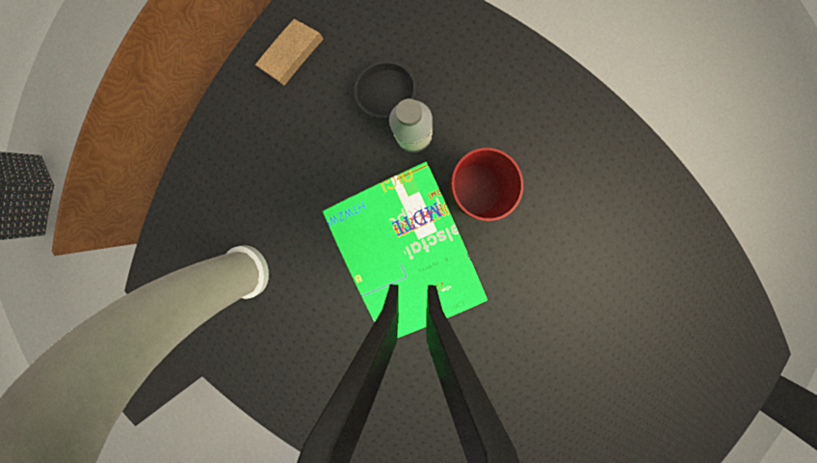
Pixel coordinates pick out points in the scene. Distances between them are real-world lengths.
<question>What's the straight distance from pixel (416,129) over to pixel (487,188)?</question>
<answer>152 mm</answer>
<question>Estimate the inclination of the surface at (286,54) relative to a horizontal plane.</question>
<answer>0 deg</answer>
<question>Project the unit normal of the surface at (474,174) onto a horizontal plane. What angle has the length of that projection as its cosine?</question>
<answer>90 deg</answer>
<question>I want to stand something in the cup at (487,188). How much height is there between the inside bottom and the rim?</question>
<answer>103 mm</answer>
